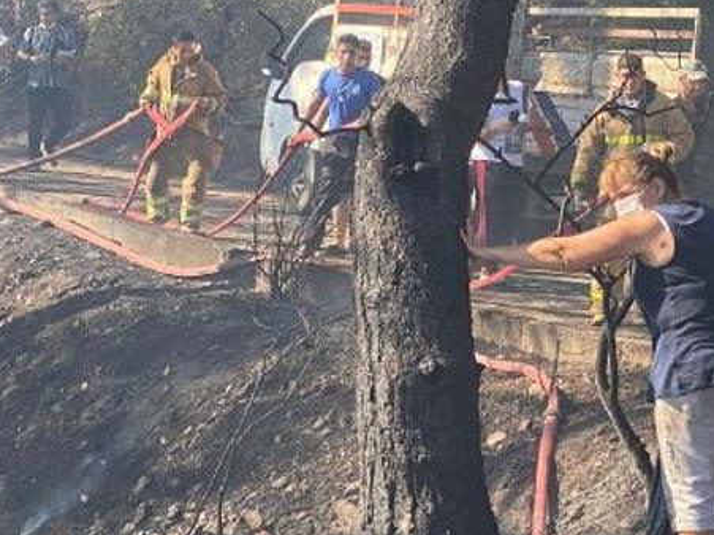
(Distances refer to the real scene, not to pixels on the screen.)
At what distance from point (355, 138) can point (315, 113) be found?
46 centimetres

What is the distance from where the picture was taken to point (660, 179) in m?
5.11

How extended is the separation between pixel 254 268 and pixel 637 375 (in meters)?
3.63

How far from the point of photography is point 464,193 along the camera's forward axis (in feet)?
17.4

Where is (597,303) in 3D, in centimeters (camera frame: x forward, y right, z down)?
(885, 134, 20)

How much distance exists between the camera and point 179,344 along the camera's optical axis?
33.3 feet

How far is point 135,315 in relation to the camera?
10723 millimetres

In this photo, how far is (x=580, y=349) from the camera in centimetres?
846

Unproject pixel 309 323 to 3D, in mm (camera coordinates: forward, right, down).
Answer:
(9774, -289, 342)

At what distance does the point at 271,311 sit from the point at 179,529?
2.57 m

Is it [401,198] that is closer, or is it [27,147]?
[401,198]

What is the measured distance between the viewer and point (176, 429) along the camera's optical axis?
9015 millimetres

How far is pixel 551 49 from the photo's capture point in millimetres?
12929

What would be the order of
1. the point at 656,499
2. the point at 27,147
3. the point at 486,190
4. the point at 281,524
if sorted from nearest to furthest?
the point at 656,499 → the point at 281,524 → the point at 486,190 → the point at 27,147

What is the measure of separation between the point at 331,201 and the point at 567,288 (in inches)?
66.9

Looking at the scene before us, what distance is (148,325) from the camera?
10524 millimetres

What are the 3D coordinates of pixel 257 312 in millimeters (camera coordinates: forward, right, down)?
(10308, -640, 289)

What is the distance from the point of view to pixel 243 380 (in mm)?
9283

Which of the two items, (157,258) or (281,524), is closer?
(281,524)

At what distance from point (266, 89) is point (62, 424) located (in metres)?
7.25

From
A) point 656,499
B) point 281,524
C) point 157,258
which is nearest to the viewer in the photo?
point 656,499

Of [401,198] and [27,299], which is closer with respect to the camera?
[401,198]

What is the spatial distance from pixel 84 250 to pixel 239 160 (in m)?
6.05
